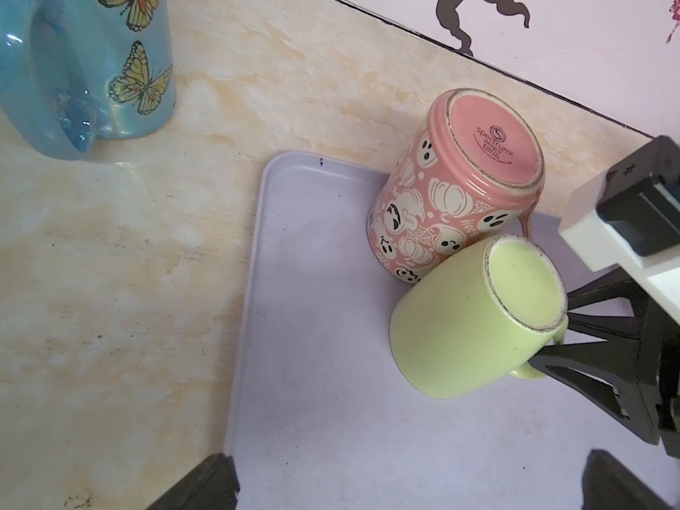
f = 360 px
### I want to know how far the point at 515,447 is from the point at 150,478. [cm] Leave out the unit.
22.9

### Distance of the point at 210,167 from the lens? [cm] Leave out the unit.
28.8

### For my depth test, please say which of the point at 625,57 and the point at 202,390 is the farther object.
point at 625,57

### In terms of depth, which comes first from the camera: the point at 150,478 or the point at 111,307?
point at 150,478

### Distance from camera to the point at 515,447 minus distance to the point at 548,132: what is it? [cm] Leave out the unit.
-21.0

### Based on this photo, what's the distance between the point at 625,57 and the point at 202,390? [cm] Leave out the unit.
69.3

